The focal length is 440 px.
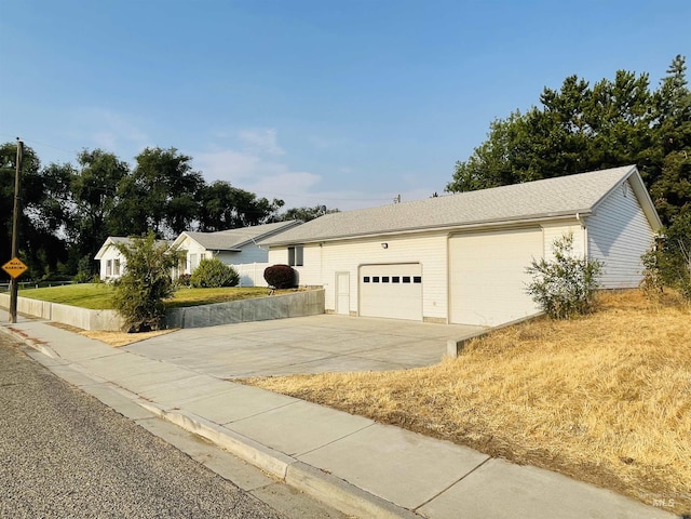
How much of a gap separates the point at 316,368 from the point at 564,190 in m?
12.1

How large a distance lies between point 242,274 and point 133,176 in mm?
41916

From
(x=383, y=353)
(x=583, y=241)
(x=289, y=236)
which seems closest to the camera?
(x=383, y=353)

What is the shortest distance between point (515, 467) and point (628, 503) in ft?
2.95

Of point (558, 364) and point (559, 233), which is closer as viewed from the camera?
point (558, 364)

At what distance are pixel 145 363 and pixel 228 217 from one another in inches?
2281

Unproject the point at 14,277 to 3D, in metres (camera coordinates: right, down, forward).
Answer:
(-14.64, 0.79, 19.33)

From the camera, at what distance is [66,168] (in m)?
61.2

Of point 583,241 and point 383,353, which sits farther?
point 583,241

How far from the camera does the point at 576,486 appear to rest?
11.8 feet

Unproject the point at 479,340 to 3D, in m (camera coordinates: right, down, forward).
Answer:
(2.75, 1.65, 8.95)

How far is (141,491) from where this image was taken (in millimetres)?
3832

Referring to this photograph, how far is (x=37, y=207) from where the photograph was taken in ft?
186

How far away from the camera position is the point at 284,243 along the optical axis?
2403 cm

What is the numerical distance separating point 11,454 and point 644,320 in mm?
11517

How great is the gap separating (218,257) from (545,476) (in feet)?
92.8

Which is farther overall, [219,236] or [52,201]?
[52,201]

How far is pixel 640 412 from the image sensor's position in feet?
15.7

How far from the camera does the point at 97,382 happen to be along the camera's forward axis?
8438 millimetres

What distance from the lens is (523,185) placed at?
19359mm

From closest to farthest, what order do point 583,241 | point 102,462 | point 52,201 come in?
point 102,462 → point 583,241 → point 52,201

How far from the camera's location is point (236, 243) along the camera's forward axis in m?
31.7

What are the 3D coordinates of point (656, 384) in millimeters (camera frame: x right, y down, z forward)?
(3896, 1560, 5465)
